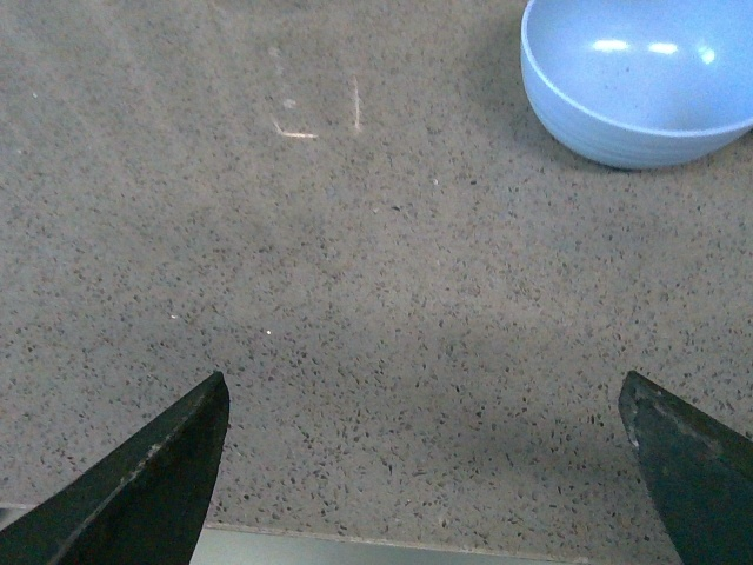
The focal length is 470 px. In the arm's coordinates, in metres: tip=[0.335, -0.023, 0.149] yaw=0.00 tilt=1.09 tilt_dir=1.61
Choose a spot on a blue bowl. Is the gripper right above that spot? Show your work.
Blue bowl: pixel (639, 82)
Spot straight below the gripper: (409, 486)
Error right in the image ≈ 0.146 m
Error up in the image ≈ 0.223 m
Image right, in the arm's axes = (cos(yaw), sin(yaw)) = (cos(0.00), sin(0.00)) = (1.000, 0.000)
Image up, in the arm's axes = (-sin(yaw), cos(yaw)) = (0.000, 1.000)
Move = error right × image right + error up × image up = 0.146 × (1.000, 0.000) + 0.223 × (0.000, 1.000) = (0.146, 0.223) m
Target = tip + move = (0.335, -0.023) + (0.146, 0.223) = (0.481, 0.200) m
Distance to move = √(0.146² + 0.223²) = 0.267 m
Lined up (within 0.02 m)? 0.267 ≥ 0.02, so no
